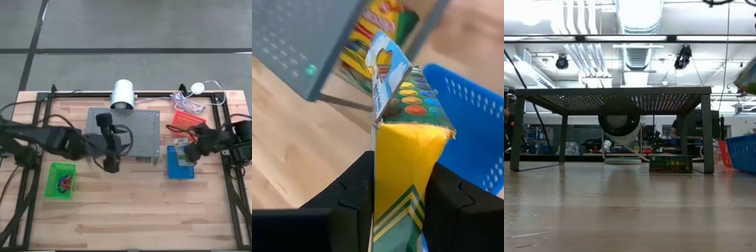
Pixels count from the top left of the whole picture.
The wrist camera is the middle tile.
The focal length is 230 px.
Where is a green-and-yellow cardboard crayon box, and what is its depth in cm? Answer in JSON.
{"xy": [406, 157], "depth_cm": 7.1}
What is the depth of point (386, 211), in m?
0.079
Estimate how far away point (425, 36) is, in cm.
27.9
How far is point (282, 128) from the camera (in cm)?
38.8
